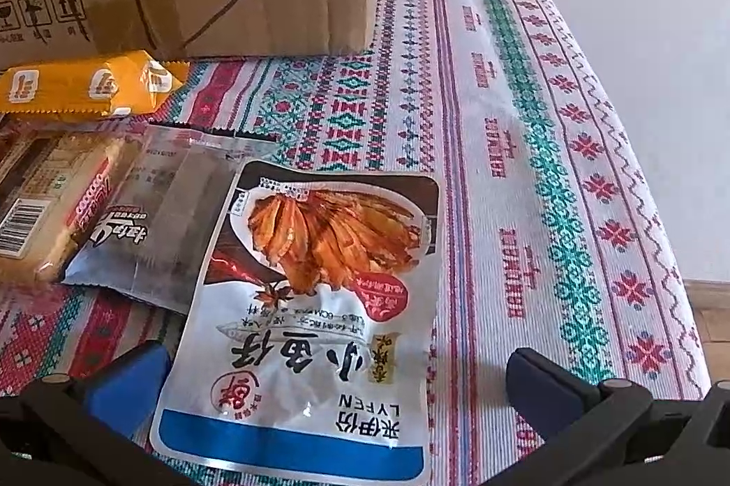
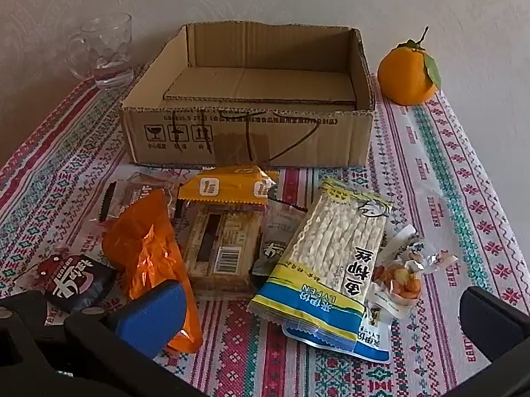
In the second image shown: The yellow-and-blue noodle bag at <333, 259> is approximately 6.4 cm in width.
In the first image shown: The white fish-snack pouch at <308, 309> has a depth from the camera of 15.3 cm.
